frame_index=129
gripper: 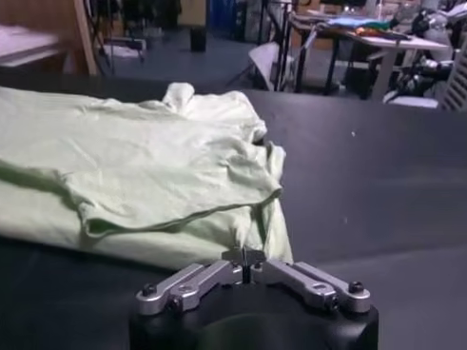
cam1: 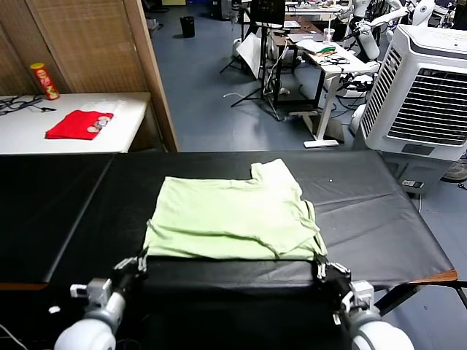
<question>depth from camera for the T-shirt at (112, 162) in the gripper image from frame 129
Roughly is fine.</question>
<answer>Roughly 35 centimetres</answer>
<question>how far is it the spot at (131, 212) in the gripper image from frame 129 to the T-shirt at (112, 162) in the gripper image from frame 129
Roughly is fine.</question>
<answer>Roughly 10 centimetres</answer>
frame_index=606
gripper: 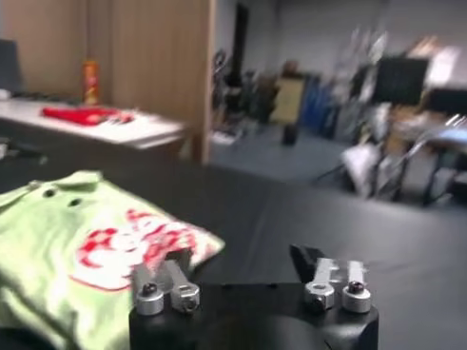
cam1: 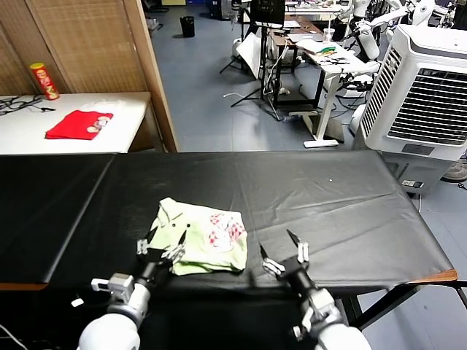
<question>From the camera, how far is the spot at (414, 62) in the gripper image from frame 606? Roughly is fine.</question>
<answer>Roughly 197 centimetres</answer>
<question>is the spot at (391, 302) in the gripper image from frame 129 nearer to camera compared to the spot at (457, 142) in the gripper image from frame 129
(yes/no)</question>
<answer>Yes</answer>
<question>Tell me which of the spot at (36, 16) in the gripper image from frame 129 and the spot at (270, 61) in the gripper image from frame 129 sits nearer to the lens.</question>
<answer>The spot at (36, 16) in the gripper image from frame 129</answer>
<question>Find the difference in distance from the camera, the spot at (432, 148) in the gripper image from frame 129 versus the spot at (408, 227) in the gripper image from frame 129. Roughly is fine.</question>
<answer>Roughly 16 centimetres</answer>
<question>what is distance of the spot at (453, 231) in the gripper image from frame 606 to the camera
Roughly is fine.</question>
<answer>Roughly 40 centimetres</answer>
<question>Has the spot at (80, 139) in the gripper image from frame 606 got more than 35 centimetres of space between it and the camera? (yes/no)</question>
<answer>Yes</answer>
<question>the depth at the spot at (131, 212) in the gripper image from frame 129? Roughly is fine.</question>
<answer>Roughly 27 centimetres</answer>
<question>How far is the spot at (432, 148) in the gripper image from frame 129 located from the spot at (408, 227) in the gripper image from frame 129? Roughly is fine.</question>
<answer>Roughly 22 centimetres</answer>
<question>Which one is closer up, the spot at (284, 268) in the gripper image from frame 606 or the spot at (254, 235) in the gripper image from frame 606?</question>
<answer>The spot at (284, 268) in the gripper image from frame 606</answer>
